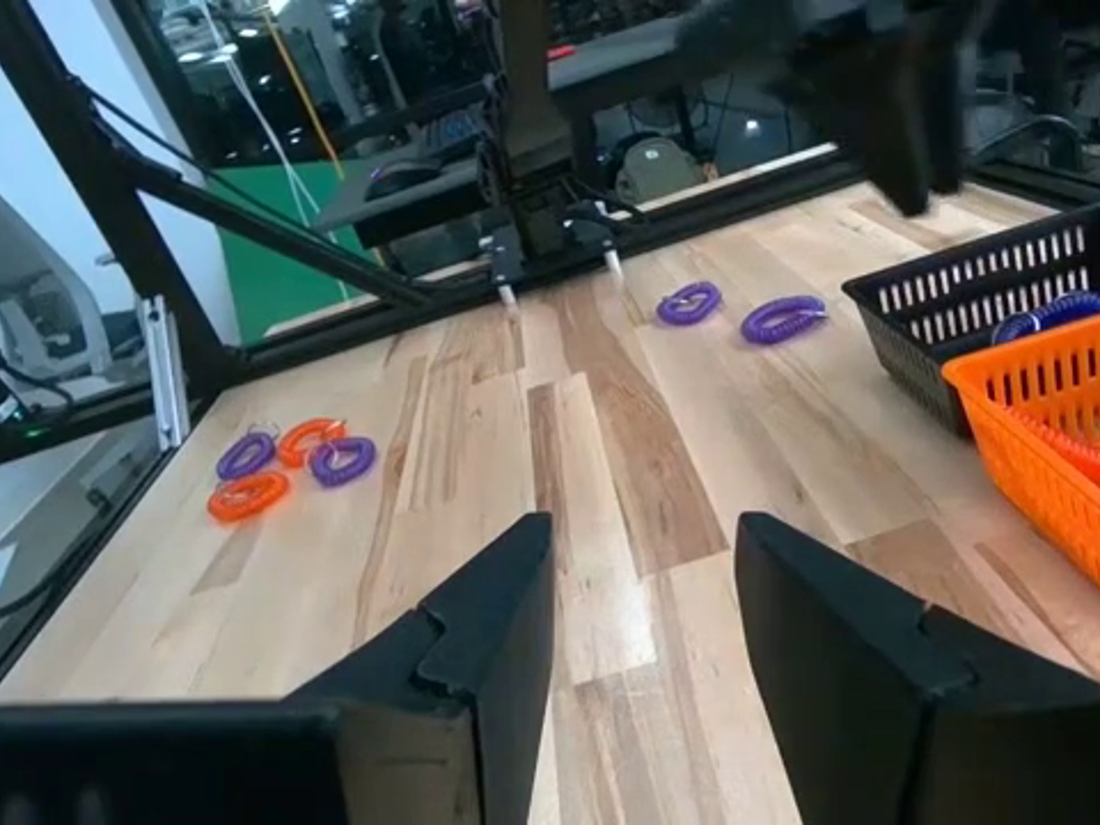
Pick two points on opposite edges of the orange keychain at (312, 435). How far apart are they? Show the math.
Physical size ≈ 4.8 cm
Edges: (281, 458), (335, 419)
Apparent size = √((335 − 281)² + (458 − 419)²) = 67 px
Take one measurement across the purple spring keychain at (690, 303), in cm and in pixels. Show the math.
Physical size ≈ 4.8 cm
Edges: (663, 318), (718, 290)
Apparent size = √((718 − 663)² + (318 − 290)²) = 62 px
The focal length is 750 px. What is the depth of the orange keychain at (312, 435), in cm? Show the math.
Distance = focal length × physical size / apparent size = 750 × 4.8 / 67 = 53.7 cm
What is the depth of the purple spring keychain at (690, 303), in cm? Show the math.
Distance = focal length × physical size / apparent size = 750 × 4.8 / 62 = 58.1 cm
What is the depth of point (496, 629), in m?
0.069
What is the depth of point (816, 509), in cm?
33.7
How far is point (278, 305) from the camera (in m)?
2.767
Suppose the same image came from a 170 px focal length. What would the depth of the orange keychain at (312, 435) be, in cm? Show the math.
Distance = focal length × physical size / apparent size = 170 × 4.8 / 67 = 12.2 cm
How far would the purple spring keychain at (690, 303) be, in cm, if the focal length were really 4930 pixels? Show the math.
Distance = focal length × physical size / apparent size = 4930 × 4.8 / 62 = 381.7 cm
